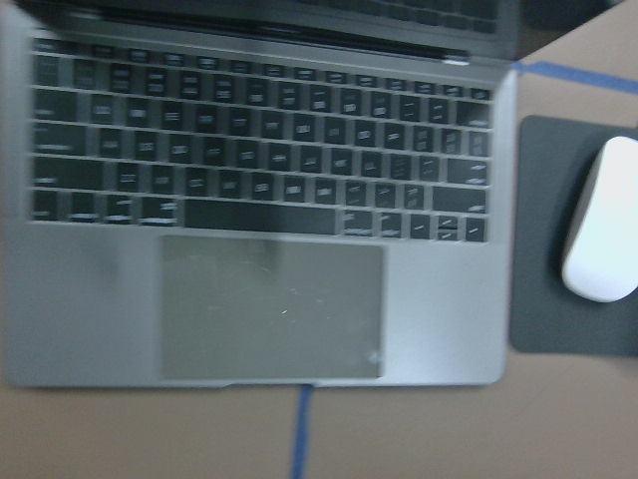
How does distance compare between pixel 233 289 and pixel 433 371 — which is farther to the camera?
pixel 433 371

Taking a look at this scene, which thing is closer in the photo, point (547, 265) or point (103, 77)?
point (103, 77)

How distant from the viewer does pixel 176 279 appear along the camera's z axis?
0.274m

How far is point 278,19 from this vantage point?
10.55 inches

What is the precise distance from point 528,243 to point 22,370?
1.062ft

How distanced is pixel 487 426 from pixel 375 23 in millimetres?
266

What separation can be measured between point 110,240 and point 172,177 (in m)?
0.051

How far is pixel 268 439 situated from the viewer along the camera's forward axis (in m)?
0.286

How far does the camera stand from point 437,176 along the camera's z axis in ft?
0.979

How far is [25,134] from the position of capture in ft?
0.847

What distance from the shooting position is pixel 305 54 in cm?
28.3

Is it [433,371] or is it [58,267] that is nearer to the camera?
[58,267]

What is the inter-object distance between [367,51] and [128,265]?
0.638 ft

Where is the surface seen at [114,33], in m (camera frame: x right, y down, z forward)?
(-0.118, -0.120, 0.265)

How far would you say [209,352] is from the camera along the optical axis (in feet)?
0.914

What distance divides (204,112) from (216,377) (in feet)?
0.520

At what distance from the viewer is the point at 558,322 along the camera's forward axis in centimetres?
32.2

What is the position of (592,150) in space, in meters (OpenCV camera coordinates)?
(0.190, -0.064, 0.322)

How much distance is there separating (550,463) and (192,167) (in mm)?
312

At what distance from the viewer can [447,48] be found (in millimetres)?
286

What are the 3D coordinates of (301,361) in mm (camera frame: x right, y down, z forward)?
(-11, 74, 288)
